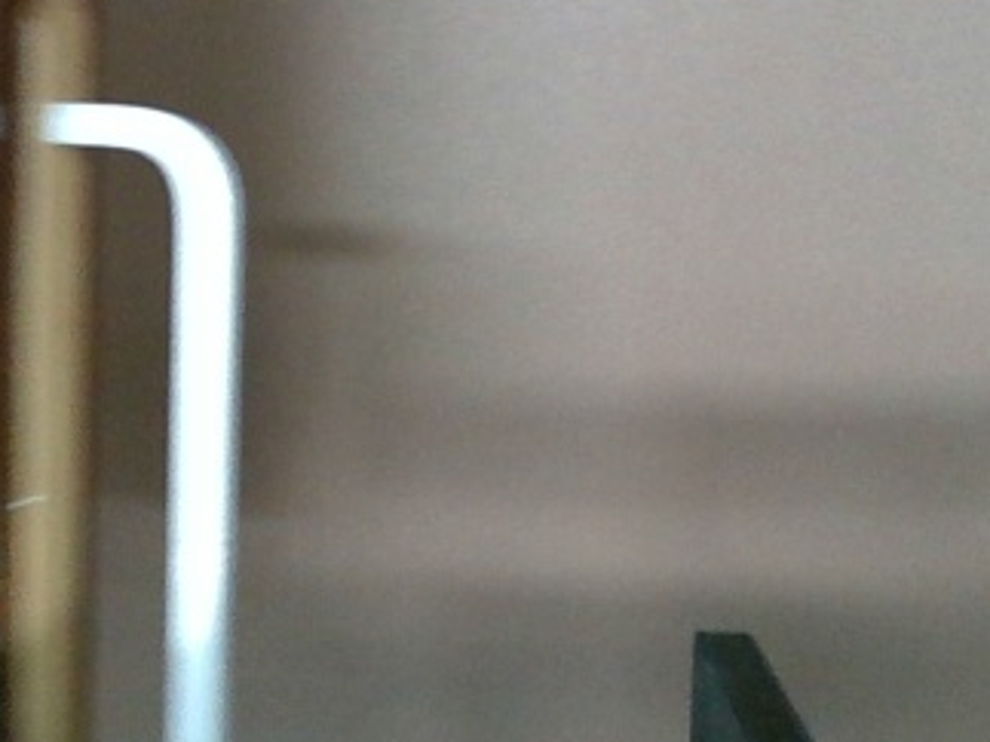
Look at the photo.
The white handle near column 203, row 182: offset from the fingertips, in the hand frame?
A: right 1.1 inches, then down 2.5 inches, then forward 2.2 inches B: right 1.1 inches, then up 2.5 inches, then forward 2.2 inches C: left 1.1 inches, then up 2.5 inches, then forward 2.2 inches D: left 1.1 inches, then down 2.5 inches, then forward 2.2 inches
C

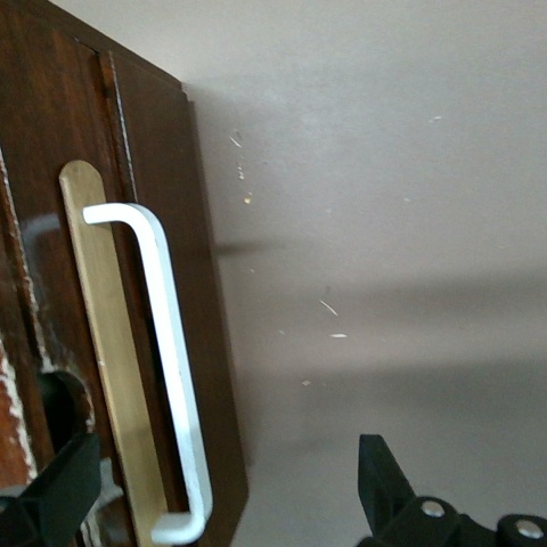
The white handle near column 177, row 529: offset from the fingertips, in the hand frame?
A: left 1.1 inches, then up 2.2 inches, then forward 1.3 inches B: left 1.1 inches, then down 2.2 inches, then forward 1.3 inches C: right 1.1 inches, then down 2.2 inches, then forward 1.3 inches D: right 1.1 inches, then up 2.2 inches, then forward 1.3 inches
B

